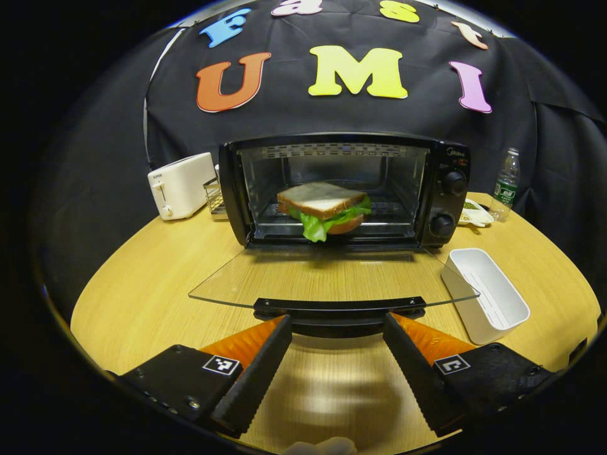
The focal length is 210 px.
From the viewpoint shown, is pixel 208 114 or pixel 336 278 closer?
pixel 336 278

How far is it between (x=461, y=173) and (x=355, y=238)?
0.576 feet

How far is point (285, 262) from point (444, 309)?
22.5cm

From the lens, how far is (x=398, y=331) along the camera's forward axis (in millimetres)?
100

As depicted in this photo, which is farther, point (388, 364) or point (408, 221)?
point (408, 221)

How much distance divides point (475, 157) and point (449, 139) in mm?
141

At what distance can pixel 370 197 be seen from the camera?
36.2 centimetres

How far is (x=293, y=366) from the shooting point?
14.8 cm

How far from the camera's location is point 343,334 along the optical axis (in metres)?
0.131

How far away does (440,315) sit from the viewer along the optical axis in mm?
165

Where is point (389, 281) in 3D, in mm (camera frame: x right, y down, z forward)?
(107, 79, 230)

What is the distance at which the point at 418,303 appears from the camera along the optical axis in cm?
12.7

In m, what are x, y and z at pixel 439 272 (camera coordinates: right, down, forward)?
(0.183, 0.071, 0.223)

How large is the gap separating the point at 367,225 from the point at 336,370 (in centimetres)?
21.7

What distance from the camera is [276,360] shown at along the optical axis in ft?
0.325

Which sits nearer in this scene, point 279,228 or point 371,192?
point 279,228

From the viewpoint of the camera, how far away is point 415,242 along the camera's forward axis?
25.6 cm

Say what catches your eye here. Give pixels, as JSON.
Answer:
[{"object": "round wooden table", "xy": [140, 291]}]
